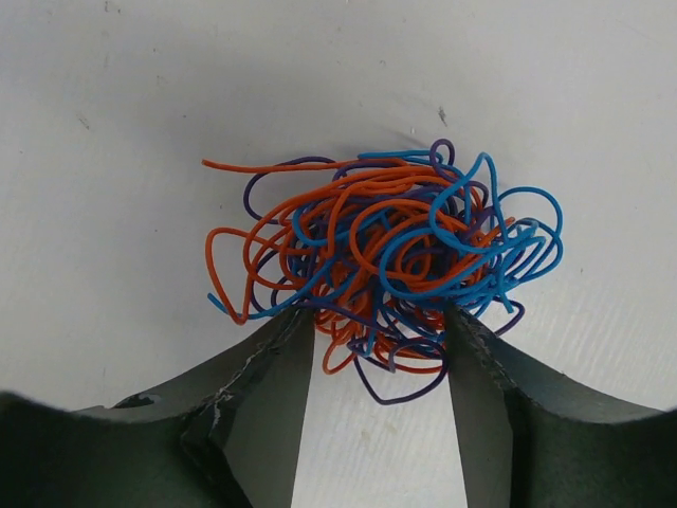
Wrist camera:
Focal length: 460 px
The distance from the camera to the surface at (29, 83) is 164 millimetres.
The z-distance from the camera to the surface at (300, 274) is 156 millimetres.
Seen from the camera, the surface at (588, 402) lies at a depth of 68 millimetres.
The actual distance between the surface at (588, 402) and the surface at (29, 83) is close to 190 millimetres.
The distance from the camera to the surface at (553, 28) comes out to 172 millimetres.
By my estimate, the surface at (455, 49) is 170 millimetres from the camera.
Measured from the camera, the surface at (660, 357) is 191 millimetres away.
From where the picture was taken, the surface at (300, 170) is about 172 millimetres away.
